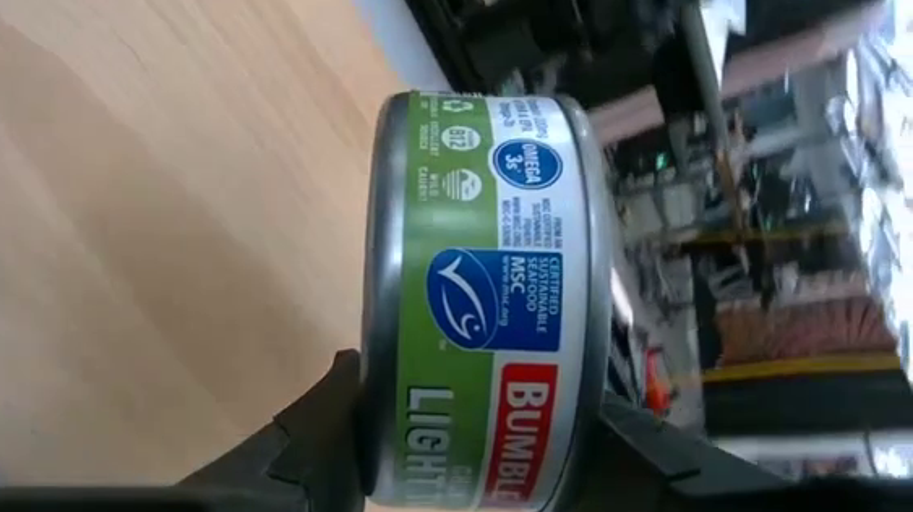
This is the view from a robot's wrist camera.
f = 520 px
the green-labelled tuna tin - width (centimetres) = 3.4
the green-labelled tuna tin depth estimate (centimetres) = 7.1
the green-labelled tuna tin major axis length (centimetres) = 6.7
